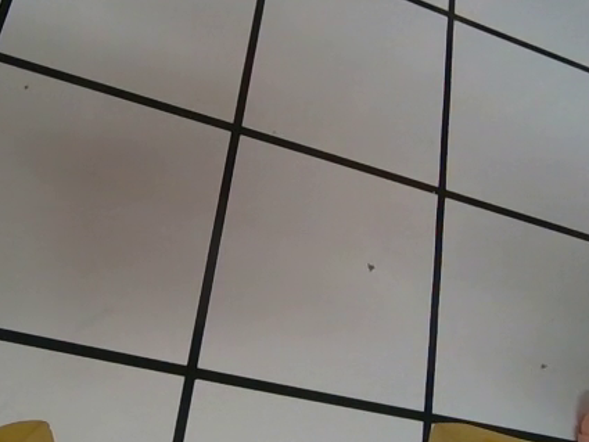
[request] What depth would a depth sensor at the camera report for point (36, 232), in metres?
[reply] 0.186m
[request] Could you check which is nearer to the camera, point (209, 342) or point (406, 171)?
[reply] Point (209, 342)
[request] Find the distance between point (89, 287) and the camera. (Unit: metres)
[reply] 0.187m
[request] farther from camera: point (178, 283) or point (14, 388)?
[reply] Point (178, 283)
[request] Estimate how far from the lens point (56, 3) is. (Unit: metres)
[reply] 0.214m
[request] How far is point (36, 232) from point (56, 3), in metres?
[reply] 0.095m
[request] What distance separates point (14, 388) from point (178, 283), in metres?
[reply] 0.066m
